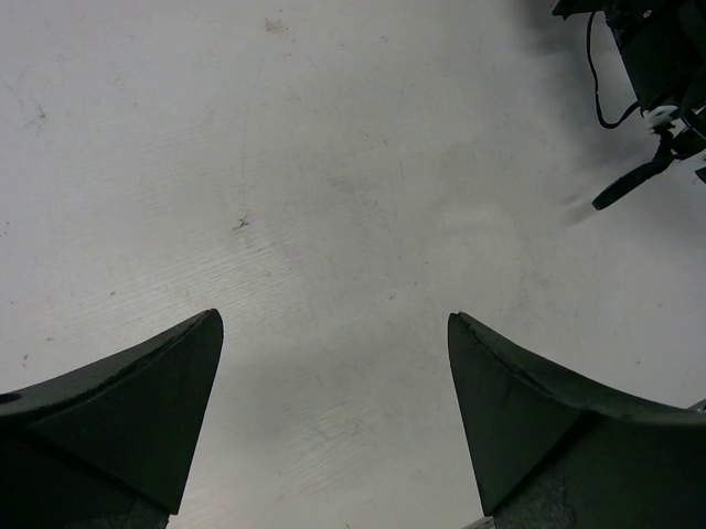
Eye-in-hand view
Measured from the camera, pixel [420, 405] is 35 cm away.
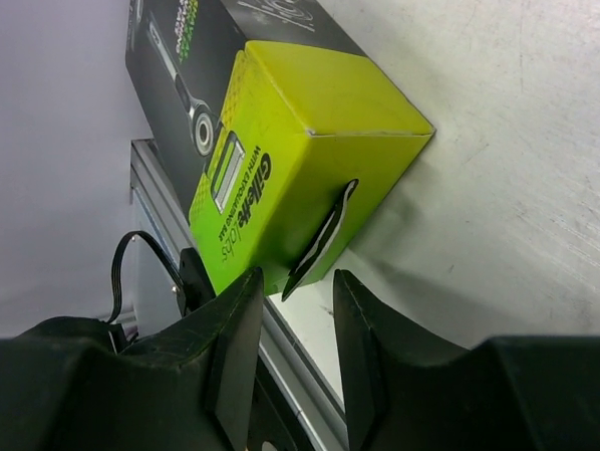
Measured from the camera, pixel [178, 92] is 18 cm away.
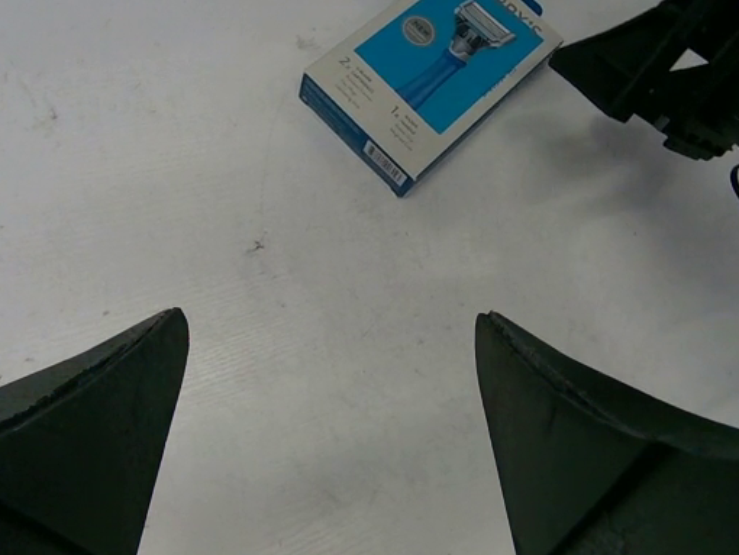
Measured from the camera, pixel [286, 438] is 37 cm away.
